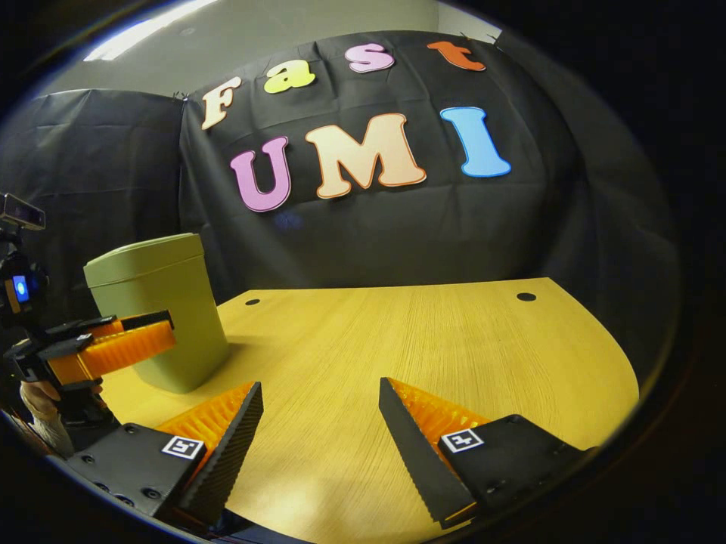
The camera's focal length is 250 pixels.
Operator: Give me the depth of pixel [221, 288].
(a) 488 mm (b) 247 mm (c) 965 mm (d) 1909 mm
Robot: (c) 965 mm
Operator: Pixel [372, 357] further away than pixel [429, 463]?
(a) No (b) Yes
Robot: (b) Yes
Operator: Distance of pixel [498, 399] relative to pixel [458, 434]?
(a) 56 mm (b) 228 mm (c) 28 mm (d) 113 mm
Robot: (b) 228 mm
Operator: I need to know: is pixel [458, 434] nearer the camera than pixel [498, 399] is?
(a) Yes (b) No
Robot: (a) Yes
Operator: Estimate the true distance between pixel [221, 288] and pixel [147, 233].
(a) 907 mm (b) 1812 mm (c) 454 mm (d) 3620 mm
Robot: (c) 454 mm
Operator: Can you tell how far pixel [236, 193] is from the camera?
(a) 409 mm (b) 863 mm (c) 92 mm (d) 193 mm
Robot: (b) 863 mm
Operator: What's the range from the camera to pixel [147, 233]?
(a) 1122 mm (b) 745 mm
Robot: (b) 745 mm
